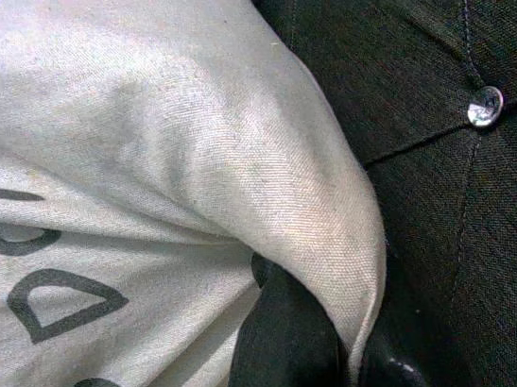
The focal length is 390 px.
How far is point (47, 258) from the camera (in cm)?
9.3
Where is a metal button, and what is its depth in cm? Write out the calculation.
Position in the image: (486, 106)
Endpoints: (473, 98), (498, 117)
Size in the image = sqrt((498 - 473)^2 + (117 - 98)^2) = 31 px
Physical size: about 1.3 cm
Distance from the camera = focal length * physical size / size in the image = 390 * 1.3 / 31 = 16.4 cm
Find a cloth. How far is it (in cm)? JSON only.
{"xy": [309, 217], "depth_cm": 6.2}
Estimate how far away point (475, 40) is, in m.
0.16
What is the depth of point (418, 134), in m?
0.19
